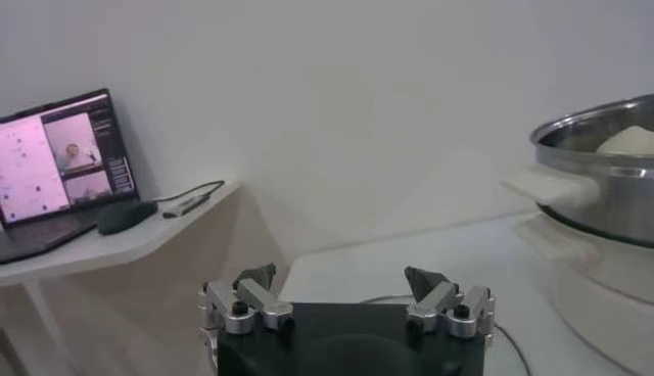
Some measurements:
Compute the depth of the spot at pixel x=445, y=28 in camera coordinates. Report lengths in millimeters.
I'd estimate 614 millimeters.
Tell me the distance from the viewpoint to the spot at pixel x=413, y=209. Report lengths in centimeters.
It's about 70.7 centimeters away.
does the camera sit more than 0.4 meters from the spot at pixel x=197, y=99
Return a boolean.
True
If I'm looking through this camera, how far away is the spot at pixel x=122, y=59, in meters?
That's 0.724 meters.
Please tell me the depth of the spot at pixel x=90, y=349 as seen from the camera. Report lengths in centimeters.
Maybe 95.9 centimeters.
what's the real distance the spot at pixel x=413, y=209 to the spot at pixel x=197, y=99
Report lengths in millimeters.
Close to 515 millimeters.
